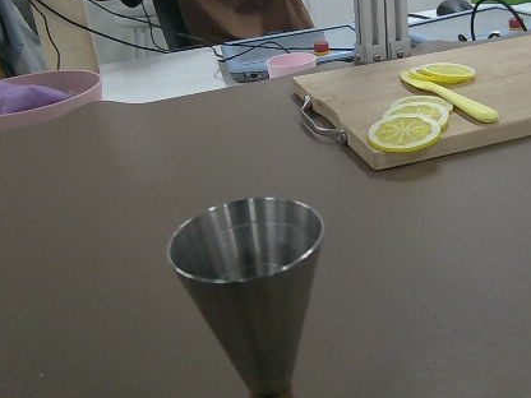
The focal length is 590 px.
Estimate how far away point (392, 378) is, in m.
0.274
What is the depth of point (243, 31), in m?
1.634
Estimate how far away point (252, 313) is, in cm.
17.2
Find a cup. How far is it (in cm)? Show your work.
Pixel: (277, 61)
Edges: (266, 68), (315, 58)
Size in the image = sqrt((315 - 266)^2 + (68 - 58)^2) = 50 px
Real size ≈ 7.9 cm
Distance from the camera = focal length * real size / size in the image = 590 * 7.9 / 50 = 93.2 cm
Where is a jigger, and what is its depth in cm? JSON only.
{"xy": [244, 258], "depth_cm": 19.8}
